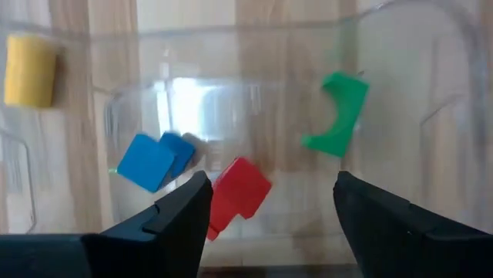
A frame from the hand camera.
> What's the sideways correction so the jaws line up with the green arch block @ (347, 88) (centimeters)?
6.3 cm right.
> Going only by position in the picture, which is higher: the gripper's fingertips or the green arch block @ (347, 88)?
The green arch block @ (347, 88).
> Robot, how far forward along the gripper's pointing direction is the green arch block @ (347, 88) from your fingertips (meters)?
0.093 m.
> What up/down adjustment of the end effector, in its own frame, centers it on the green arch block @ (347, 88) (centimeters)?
2.9 cm up.
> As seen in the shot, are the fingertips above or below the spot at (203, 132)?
Below.
